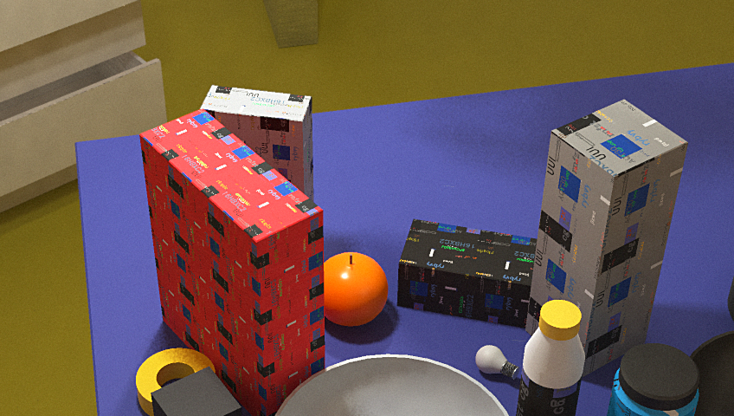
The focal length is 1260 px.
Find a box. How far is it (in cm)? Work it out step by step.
Position in the image: (466, 273)
Edge pixels: (399, 262), (531, 283)
Apparent size = √((531 − 399)² + (283 − 262)²) = 134 px
Actual size ≈ 11.5 cm
Distance = focal length × actual size / apparent size = 1260 × 11.5 / 134 = 108.1 cm
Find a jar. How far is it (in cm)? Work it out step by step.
Position in the image: (654, 383)
Edge pixels: (614, 379), (698, 379)
Apparent size = 698 − 614 = 84 px
Actual size ≈ 6.2 cm
Distance = focal length × actual size / apparent size = 1260 × 6.2 / 84 = 93.0 cm
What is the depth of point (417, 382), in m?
1.01
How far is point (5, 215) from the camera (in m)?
2.40
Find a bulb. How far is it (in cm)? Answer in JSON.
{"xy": [495, 362], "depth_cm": 105.3}
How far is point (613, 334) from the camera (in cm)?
105.7
